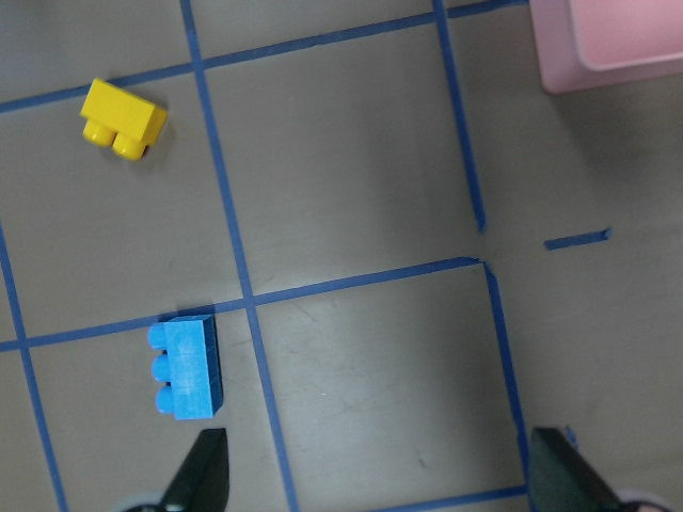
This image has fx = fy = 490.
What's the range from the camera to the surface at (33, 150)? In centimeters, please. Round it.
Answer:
50 cm
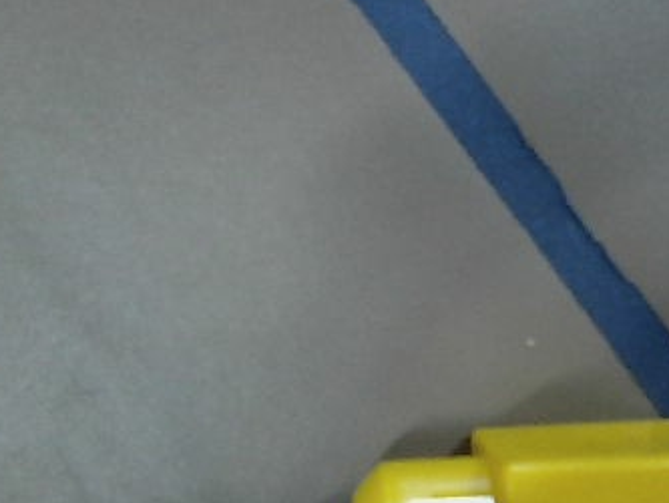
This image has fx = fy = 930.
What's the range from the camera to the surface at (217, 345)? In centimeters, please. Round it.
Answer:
15 cm
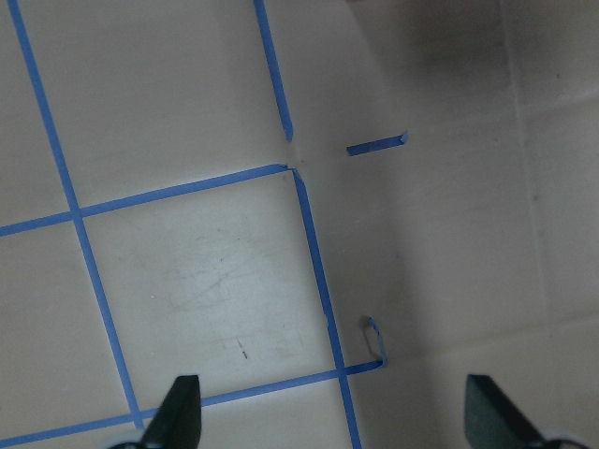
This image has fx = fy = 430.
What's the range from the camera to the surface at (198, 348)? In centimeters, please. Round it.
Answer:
49 cm
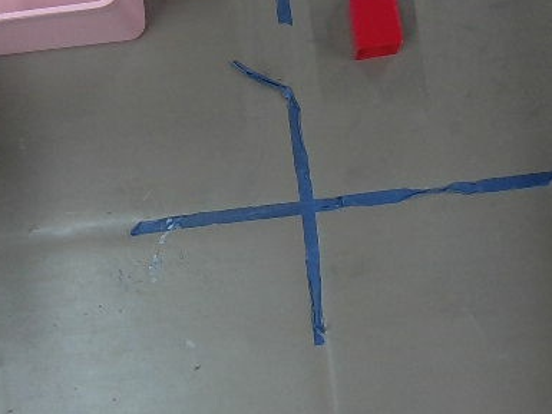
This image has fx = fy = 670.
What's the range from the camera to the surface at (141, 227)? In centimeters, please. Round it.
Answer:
49 cm
